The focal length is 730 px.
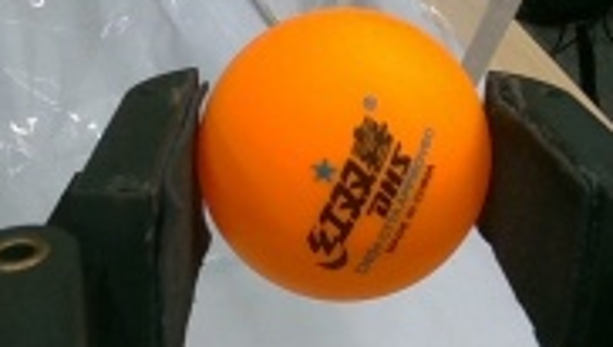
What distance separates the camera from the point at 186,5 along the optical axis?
1.413 ft

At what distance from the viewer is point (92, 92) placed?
1.202 feet

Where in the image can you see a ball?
(345,149)

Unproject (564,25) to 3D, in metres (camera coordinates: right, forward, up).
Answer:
(0.593, 1.678, 0.343)

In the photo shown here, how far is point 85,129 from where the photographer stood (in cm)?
35.3

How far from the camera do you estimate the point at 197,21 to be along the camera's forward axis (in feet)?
1.397

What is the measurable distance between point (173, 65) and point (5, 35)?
8.9cm

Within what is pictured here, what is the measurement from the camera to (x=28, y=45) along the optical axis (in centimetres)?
36.7

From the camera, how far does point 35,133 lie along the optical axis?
1.126 ft

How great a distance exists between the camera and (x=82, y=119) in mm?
356

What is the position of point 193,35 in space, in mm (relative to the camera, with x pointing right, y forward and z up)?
(-66, 417, 80)

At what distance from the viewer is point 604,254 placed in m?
0.072
